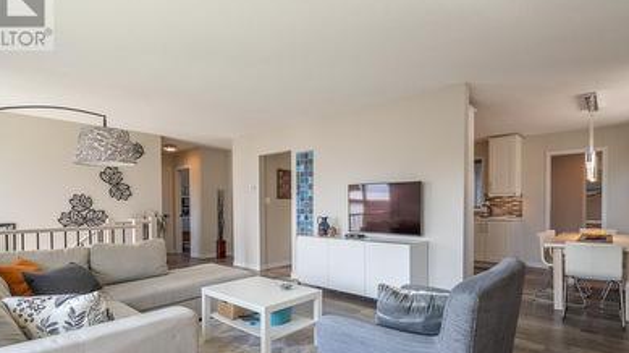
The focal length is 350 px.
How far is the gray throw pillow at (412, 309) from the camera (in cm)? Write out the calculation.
Endpoints: (375, 309), (444, 309)
Real span ≈ 30.6 cm
Apparent span = 444 - 375 = 69 px
Depth = focal length * real span / apparent span = 350 * 30.6 / 69 = 155.2 cm
